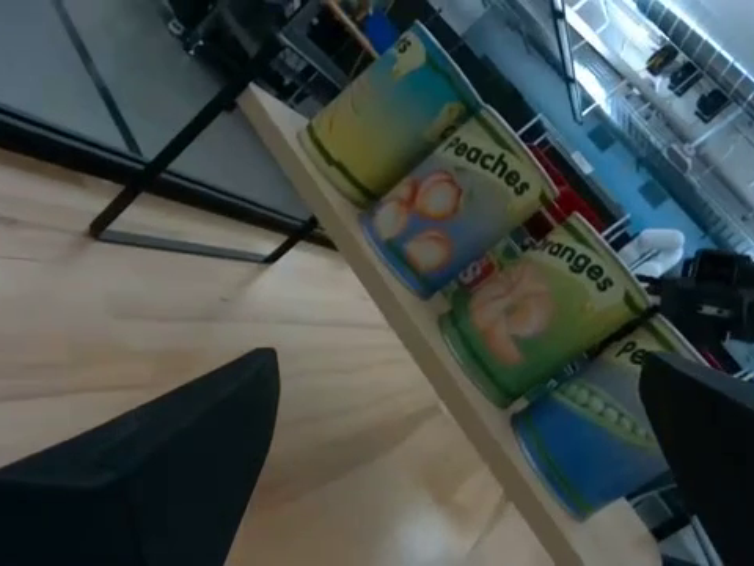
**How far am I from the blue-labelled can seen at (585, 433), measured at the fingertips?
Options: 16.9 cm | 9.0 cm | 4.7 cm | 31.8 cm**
16.9 cm

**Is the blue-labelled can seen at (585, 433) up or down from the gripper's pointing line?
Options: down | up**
down

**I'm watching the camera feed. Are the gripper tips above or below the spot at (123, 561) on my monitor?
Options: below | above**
above

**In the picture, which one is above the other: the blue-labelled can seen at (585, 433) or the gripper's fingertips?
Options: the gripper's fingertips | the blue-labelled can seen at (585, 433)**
the gripper's fingertips

